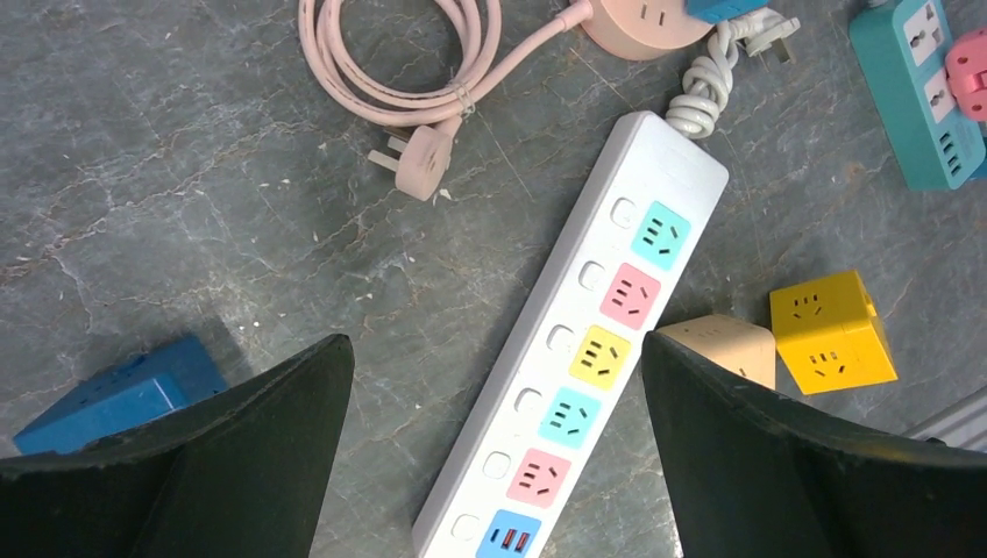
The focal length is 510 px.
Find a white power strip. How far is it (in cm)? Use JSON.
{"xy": [582, 337], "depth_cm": 30.3}
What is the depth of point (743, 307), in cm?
38.4
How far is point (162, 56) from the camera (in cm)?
23.5
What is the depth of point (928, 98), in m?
0.371
